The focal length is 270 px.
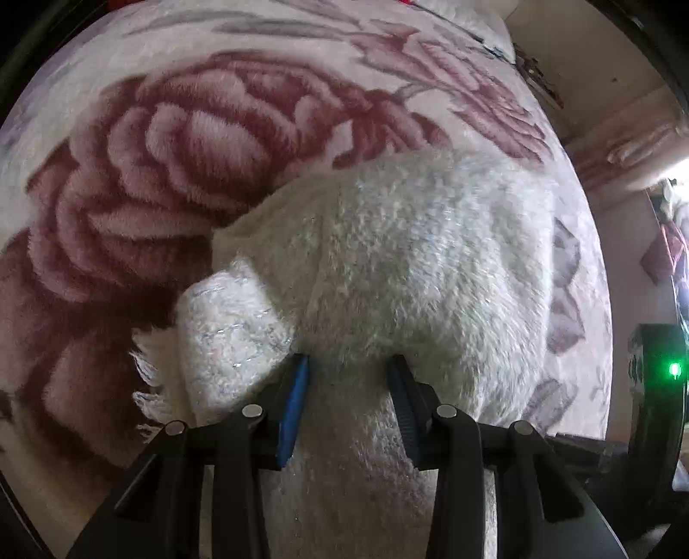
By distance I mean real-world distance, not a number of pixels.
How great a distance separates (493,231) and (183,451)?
0.16 metres

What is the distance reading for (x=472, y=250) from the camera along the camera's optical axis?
11.7 centimetres

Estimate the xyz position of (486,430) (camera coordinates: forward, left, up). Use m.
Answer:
(0.068, -0.046, -0.044)

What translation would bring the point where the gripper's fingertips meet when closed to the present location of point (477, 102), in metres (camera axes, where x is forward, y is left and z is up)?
(0.205, -0.238, 0.377)

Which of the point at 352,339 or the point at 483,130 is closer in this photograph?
the point at 352,339

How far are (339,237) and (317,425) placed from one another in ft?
0.28

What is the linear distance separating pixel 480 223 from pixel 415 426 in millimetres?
105

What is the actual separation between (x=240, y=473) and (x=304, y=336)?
0.07 metres

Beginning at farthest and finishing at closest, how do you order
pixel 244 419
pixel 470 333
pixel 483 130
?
pixel 483 130 → pixel 470 333 → pixel 244 419

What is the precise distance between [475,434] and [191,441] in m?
0.08

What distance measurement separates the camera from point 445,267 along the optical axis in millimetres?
114

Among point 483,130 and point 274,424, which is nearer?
point 274,424

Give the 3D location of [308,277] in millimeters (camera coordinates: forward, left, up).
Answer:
(116, 16, 7)

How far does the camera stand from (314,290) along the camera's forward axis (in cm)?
11.5

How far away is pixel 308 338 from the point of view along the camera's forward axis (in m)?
0.11

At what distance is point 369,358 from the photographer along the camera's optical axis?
111mm

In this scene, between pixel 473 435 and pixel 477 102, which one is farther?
pixel 477 102

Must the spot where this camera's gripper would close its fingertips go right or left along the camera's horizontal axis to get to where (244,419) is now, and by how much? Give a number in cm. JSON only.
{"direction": "left", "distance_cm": 3.0}

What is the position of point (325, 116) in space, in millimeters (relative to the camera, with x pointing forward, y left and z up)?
(200, 17, 162)

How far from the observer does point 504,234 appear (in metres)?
0.12

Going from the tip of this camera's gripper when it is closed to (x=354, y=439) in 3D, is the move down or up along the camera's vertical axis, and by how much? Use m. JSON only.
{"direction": "down", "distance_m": 0.028}

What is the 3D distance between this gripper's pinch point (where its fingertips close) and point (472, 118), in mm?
414

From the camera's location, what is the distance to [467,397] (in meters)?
0.10

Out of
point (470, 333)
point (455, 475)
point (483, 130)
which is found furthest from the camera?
point (483, 130)

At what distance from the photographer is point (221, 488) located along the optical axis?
0.04m

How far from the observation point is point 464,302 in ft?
0.36

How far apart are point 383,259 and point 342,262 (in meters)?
0.02
